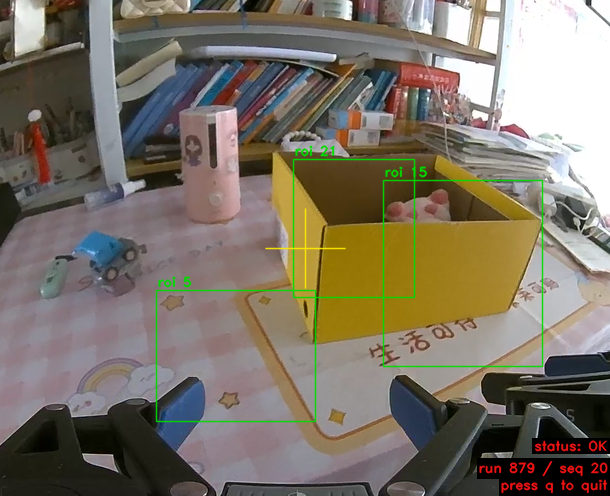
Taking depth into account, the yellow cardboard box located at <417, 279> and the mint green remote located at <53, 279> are forty-one centimetres apart.
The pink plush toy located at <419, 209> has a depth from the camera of forty-five centimetres.
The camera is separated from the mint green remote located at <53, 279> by thirty-eight centimetres.
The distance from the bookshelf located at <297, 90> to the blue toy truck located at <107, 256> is fifty-nine centimetres.
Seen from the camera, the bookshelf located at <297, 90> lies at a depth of seventy-eight centimetres.
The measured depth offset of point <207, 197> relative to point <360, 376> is twenty-two centimetres.
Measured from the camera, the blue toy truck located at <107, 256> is thirty-six centimetres away.
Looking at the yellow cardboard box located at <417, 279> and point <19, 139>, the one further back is point <19, 139>.
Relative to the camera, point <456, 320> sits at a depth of thirty-seven centimetres.
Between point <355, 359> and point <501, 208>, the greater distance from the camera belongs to point <501, 208>.
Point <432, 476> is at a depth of six centimetres.
